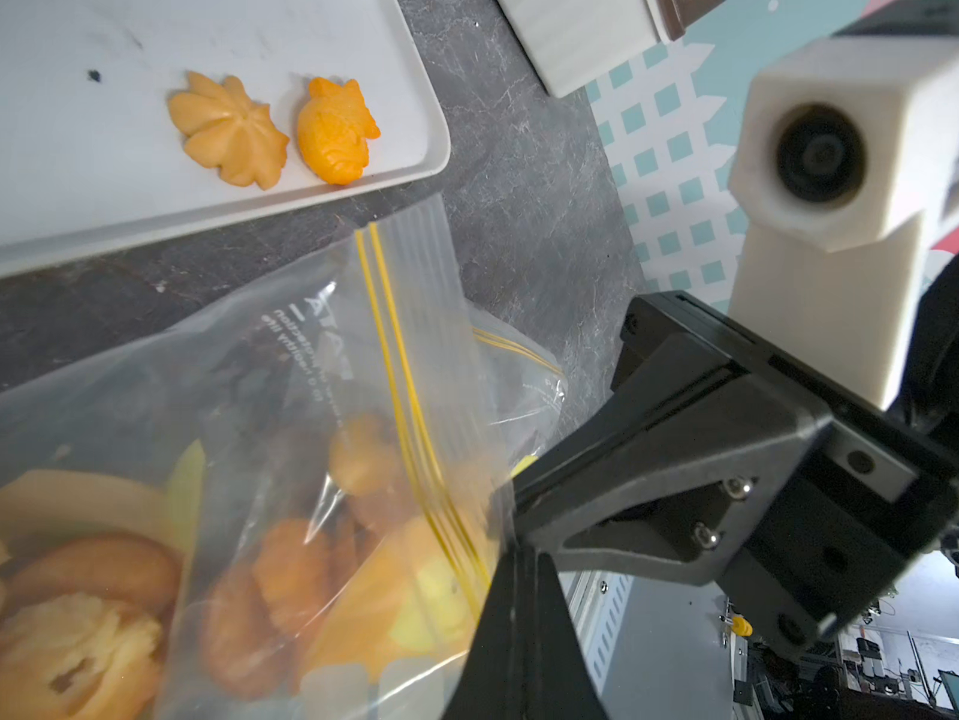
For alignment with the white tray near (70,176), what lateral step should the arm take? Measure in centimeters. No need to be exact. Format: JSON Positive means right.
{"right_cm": -15}
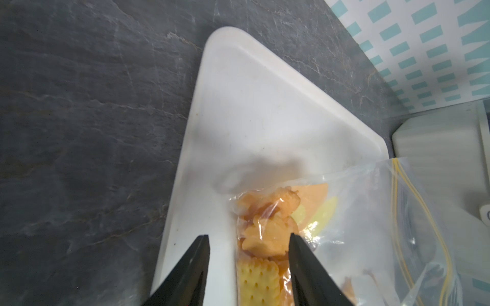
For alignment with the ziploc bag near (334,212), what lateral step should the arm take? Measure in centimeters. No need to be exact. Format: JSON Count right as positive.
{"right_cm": 11}
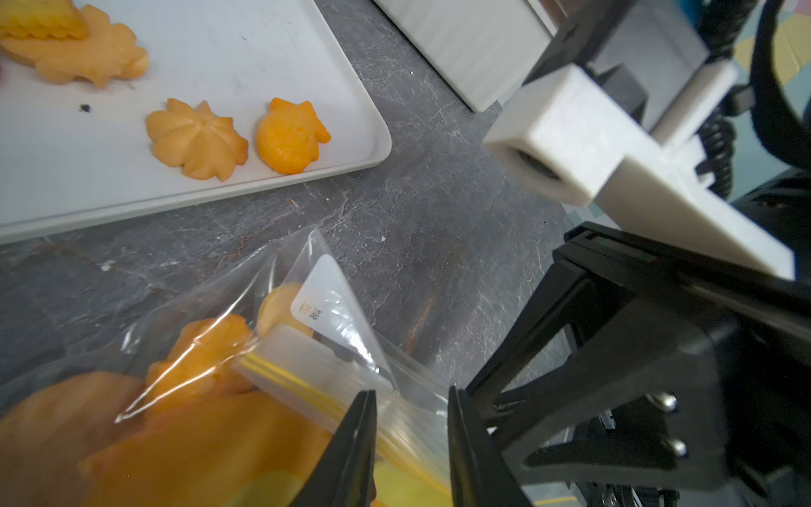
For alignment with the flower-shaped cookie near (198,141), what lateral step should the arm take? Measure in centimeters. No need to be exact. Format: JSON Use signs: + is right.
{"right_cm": -10}
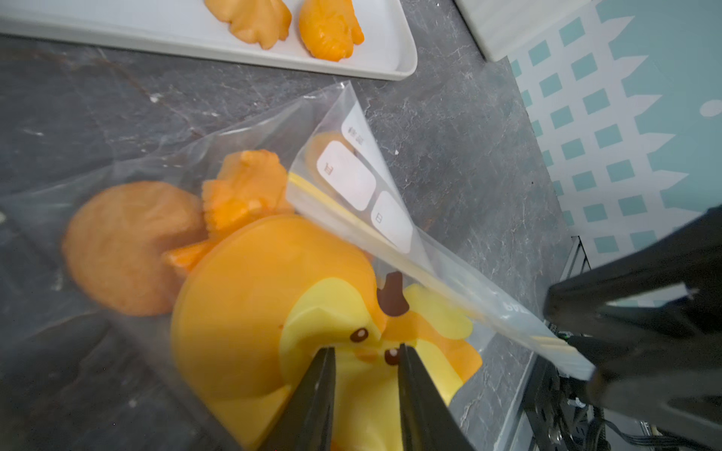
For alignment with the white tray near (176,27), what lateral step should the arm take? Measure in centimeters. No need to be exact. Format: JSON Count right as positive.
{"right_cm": -8}
